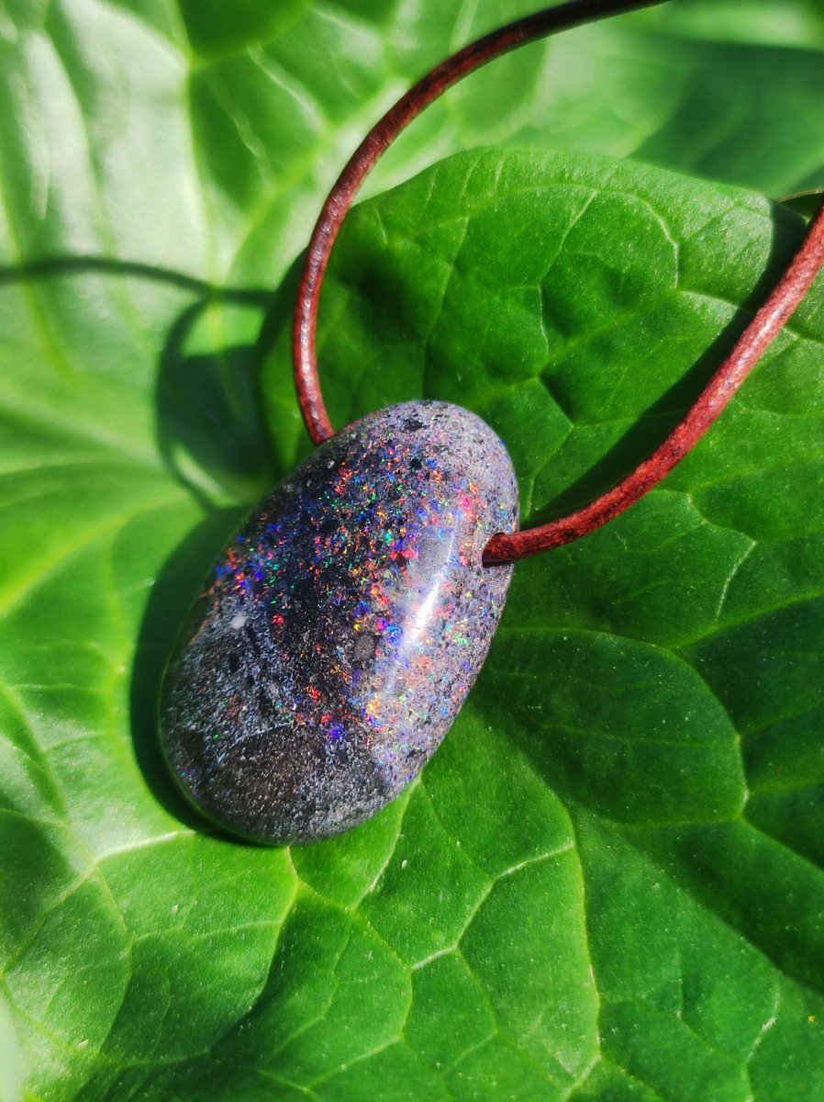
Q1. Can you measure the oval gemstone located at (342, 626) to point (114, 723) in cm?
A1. 2.1 cm

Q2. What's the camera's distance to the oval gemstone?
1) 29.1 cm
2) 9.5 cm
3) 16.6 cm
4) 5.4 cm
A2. 2

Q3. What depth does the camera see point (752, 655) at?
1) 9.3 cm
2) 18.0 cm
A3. 1

